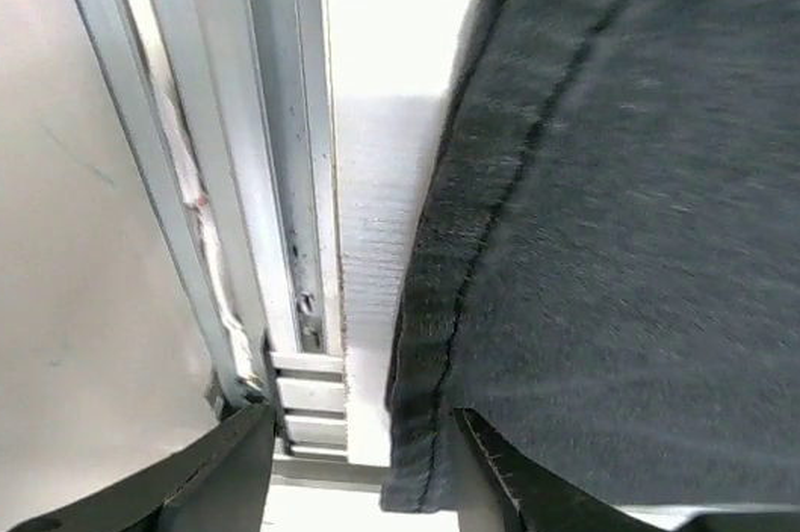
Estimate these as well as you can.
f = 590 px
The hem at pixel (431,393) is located 1.8cm from the end effector's fingertips.
